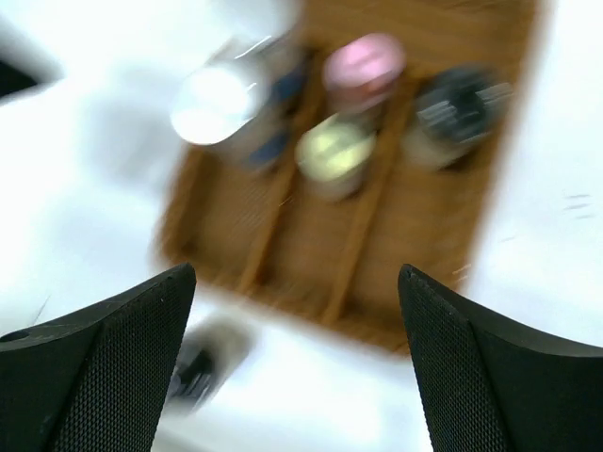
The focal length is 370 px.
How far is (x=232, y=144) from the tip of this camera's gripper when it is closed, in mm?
159

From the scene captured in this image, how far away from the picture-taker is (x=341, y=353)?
0.402 m

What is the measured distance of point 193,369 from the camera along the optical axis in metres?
0.308

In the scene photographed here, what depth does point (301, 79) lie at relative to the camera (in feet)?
1.218

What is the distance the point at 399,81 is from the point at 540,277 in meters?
0.252

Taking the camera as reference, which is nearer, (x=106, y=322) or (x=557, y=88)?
(x=106, y=322)

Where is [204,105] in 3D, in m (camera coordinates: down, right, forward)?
(-0.084, -0.075, 0.263)

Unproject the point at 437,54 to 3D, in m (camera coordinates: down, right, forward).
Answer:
(-0.184, 0.139, 0.399)

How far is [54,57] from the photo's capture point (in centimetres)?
44.4

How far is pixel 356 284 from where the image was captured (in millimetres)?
394

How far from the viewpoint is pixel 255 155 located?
0.330m

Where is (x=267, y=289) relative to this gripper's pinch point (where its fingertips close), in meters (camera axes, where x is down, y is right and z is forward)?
(0.053, -0.041, 0.253)

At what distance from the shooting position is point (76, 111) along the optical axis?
43.9 cm

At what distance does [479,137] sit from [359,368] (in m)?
0.263

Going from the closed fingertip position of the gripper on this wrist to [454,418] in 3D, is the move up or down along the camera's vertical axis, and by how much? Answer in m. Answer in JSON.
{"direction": "down", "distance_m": 0.029}

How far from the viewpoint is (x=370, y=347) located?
34.1cm

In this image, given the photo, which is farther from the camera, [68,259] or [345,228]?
[68,259]

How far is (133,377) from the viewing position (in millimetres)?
98

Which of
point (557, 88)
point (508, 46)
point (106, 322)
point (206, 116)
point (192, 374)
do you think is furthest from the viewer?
point (557, 88)

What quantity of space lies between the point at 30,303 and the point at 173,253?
0.658 feet

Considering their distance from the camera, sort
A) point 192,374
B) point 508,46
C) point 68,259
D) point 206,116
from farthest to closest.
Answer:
point 68,259 > point 508,46 > point 192,374 > point 206,116

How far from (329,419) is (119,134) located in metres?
0.404

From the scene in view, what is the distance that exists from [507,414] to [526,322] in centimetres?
38.1

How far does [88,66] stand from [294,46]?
27.3 cm

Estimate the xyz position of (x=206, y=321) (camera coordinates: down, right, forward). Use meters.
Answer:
(0.110, -0.116, 0.415)

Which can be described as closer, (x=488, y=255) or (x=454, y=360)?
(x=454, y=360)

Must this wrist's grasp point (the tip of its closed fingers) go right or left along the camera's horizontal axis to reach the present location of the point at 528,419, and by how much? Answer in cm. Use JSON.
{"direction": "right", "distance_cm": 4.3}
